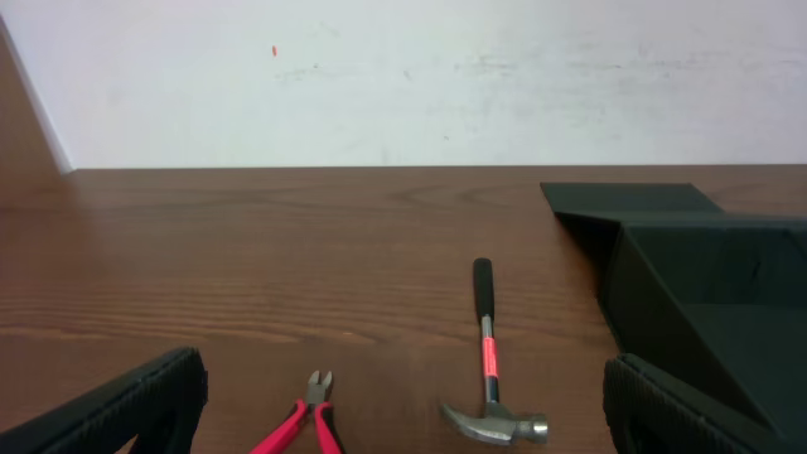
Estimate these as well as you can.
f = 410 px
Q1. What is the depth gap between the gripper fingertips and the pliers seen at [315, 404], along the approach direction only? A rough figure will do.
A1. 0.12 metres more.

